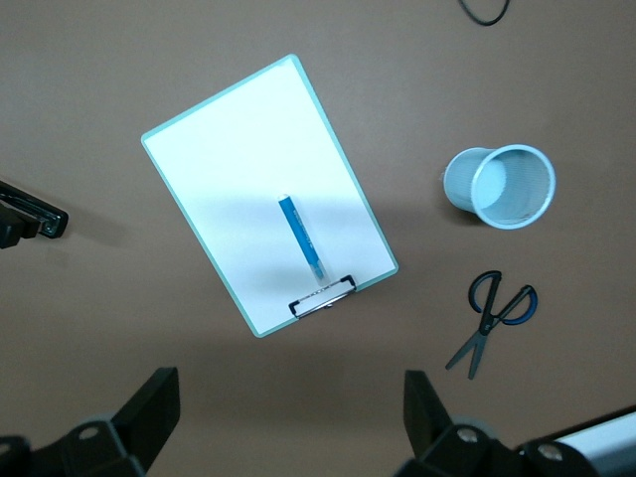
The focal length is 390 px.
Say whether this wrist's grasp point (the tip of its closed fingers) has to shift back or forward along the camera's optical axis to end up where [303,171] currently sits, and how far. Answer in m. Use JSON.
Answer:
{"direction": "forward", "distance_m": 0.330}

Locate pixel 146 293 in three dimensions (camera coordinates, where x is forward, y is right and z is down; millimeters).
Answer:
(528, -240, 74)

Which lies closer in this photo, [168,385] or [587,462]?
[587,462]

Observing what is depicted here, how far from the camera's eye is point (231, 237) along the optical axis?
51.1 cm

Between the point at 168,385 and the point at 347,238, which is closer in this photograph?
the point at 168,385

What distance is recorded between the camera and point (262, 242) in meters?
0.512

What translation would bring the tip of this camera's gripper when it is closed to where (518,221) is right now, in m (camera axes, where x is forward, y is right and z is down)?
(0.259, 0.230, -0.081)

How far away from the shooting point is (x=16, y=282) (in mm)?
523

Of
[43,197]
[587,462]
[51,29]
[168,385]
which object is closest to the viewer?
[587,462]

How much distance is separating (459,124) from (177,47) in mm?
361

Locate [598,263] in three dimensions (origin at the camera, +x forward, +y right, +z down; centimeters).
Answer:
(52.4, 38.3, 3.2)

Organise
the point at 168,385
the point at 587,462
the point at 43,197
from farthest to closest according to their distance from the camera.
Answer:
the point at 43,197
the point at 168,385
the point at 587,462

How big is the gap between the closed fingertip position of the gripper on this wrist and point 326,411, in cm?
44.9

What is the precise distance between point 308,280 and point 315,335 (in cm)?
8.2

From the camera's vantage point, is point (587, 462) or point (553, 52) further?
point (553, 52)

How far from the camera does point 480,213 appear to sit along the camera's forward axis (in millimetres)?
413

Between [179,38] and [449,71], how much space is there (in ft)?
1.089

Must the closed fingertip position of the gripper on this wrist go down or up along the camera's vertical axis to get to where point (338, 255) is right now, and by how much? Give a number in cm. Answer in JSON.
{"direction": "up", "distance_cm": 3.9}

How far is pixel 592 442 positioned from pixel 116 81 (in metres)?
0.823

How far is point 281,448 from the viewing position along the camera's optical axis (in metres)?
0.581

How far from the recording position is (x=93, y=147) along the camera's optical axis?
486 mm

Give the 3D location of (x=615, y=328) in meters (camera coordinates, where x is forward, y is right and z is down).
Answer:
(0.544, 0.422, 0.126)

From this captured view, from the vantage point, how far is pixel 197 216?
19.87 inches

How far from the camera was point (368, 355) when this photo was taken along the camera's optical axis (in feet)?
1.803

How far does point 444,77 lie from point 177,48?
329mm

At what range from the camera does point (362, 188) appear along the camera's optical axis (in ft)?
1.642

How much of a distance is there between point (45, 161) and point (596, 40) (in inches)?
27.77
